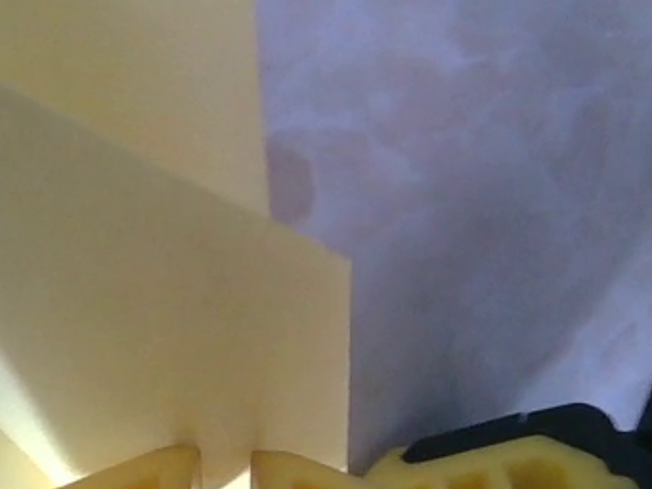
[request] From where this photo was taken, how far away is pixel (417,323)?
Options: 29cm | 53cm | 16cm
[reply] 16cm
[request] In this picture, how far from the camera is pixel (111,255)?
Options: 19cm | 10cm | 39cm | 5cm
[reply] 10cm
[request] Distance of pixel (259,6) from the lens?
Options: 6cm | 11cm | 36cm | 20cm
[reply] 11cm
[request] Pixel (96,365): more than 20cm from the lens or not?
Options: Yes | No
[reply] No
